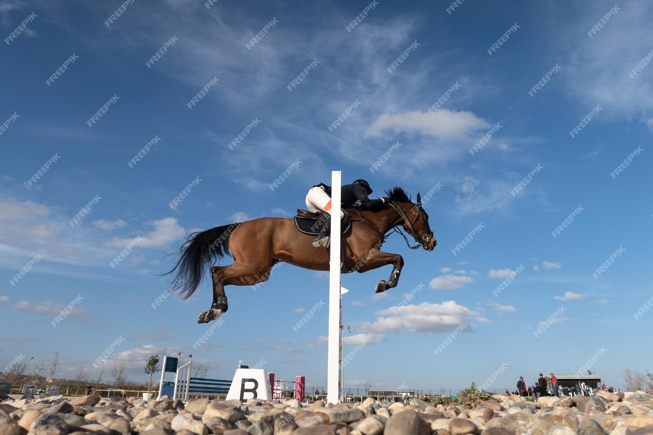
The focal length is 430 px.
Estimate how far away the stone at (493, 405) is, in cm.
533.6
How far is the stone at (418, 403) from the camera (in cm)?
521.9
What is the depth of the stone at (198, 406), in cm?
410.2
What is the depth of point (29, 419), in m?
3.104
